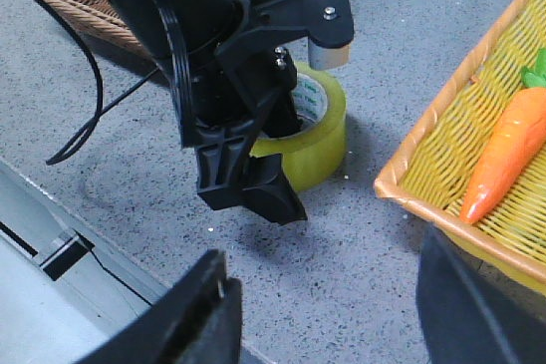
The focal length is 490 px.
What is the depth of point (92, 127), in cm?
44.0
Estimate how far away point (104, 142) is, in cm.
43.4
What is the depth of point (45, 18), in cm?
57.0
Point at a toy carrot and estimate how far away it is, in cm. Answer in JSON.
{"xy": [525, 124], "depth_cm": 37.1}
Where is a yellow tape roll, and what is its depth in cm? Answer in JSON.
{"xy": [313, 153], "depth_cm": 36.4}
